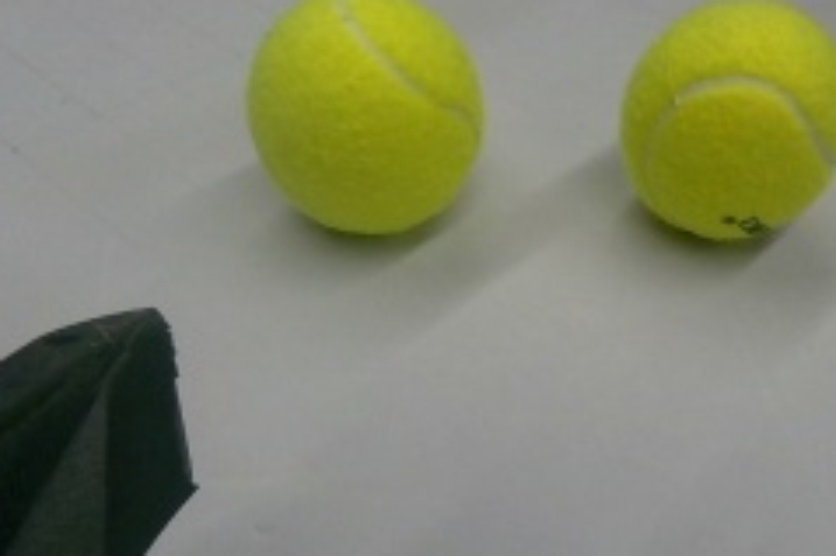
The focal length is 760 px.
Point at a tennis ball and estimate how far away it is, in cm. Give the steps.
Position in the image: (362, 85)
Edge pixels: (250, 110), (480, 110)
Apparent size = 480 - 250 = 230 px
Real size ≈ 6.2 cm
Depth = focal length · real size / apparent size = 760 · 6.2 / 230 = 20.5 cm
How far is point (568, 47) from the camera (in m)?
0.317
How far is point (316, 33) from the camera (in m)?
0.191
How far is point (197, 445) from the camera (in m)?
0.184
